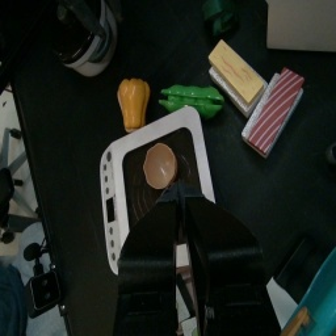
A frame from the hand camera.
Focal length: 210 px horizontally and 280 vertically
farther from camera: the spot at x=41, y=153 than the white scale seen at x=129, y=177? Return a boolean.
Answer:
true
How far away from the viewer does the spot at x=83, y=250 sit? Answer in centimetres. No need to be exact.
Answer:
The spot at x=83, y=250 sits about 37 cm away.
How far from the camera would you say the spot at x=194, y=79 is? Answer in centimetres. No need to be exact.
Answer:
It's about 30 cm away.
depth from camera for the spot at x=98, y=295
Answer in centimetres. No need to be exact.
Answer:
Roughly 35 cm from the viewpoint.
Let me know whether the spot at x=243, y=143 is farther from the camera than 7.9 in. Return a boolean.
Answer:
true
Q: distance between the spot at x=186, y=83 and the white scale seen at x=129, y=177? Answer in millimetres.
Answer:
Roughly 135 mm in a straight line.
